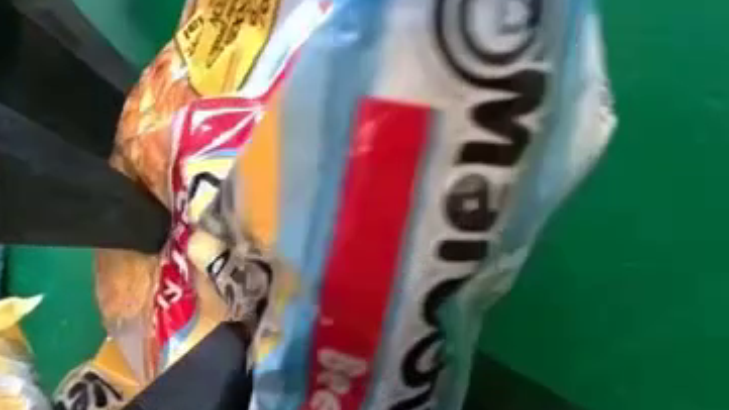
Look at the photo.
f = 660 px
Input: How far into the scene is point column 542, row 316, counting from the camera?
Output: Estimated at 13.1 centimeters.
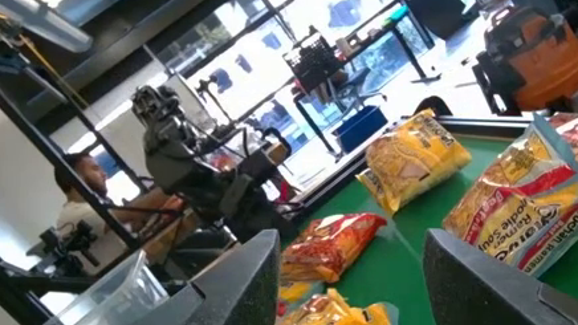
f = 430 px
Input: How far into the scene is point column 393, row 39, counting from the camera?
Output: Estimated at 381.0 centimeters.
